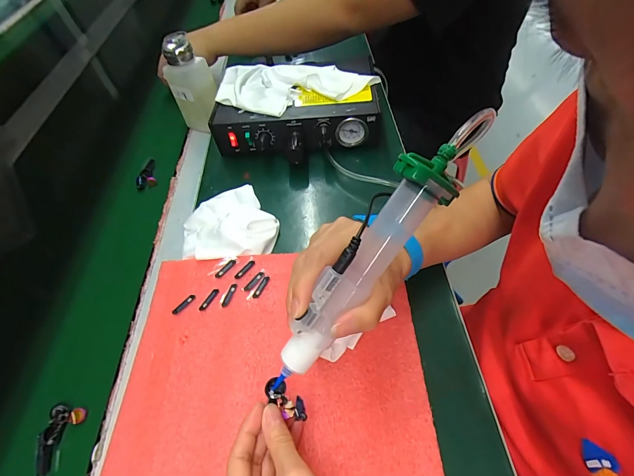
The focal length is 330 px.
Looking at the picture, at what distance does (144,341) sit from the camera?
0.322m

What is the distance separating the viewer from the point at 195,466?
257 mm

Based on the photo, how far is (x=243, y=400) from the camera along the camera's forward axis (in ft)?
0.930

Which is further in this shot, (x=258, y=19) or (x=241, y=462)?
(x=258, y=19)

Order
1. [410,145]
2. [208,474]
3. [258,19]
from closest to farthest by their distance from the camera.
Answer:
[208,474] → [258,19] → [410,145]

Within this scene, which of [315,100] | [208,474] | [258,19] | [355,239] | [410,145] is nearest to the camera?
[355,239]

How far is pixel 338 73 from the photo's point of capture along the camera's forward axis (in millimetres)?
480

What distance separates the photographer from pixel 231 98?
458 mm

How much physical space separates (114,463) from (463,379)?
30.1 centimetres

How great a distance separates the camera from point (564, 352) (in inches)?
9.26

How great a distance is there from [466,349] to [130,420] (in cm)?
30.7

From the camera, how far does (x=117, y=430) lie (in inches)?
11.00

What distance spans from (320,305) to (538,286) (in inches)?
7.54

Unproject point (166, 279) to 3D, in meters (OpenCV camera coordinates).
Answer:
(-0.166, 0.046, 0.361)

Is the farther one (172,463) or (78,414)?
(78,414)

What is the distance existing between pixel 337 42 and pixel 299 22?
70 millimetres

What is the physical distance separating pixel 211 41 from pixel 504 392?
2.050 ft

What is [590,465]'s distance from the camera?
8.04 inches

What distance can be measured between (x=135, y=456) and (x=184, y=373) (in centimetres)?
6.8

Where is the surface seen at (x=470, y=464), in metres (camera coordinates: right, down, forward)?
(0.120, 0.176, 0.255)

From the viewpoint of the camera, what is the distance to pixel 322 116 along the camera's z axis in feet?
1.429

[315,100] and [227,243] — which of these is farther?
[315,100]

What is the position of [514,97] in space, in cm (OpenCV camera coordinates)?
(51.0, -36.2, 84.4)
